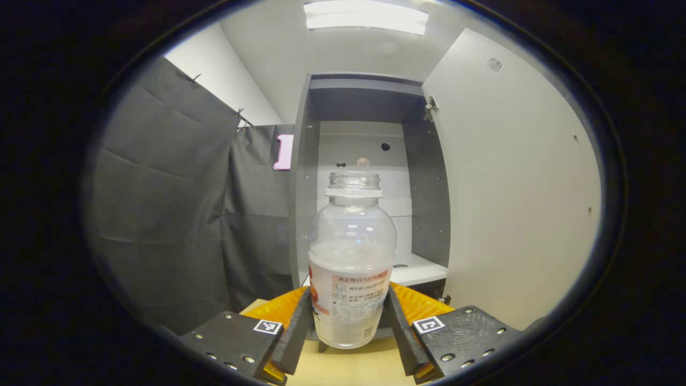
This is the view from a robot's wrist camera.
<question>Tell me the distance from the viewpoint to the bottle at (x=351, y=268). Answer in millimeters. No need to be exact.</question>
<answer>It's 93 mm away.</answer>
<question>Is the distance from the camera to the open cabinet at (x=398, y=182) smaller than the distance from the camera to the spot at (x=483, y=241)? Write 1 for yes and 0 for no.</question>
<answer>0</answer>
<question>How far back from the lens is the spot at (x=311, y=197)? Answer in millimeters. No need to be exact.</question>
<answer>Roughly 517 mm from the viewpoint.</answer>
